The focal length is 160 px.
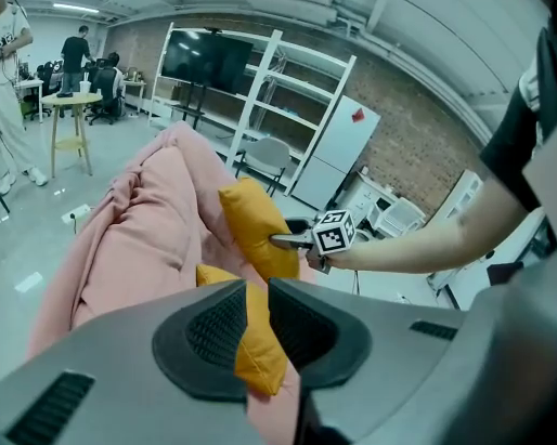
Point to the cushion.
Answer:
(266, 364)

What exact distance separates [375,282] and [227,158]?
2601mm

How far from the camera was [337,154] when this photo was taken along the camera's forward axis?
1885 mm

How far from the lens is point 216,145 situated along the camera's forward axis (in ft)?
7.34

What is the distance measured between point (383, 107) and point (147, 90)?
465.1 centimetres

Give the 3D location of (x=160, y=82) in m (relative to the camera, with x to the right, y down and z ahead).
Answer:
(-1.991, -2.422, 1.777)

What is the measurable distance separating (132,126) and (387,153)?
4.29 m

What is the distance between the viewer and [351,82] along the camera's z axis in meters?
1.81

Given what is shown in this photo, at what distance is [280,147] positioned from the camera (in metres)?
1.36

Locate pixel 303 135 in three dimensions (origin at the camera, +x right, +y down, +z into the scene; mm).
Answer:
(428, -1346, 2354)

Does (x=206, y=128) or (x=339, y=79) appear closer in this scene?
(x=339, y=79)

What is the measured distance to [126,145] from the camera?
4.812ft

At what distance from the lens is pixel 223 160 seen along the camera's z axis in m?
2.31

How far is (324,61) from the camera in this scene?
1.38 metres

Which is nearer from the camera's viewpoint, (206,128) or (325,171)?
(325,171)

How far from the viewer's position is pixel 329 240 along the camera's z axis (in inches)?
14.00

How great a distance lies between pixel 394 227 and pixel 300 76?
248.3 cm
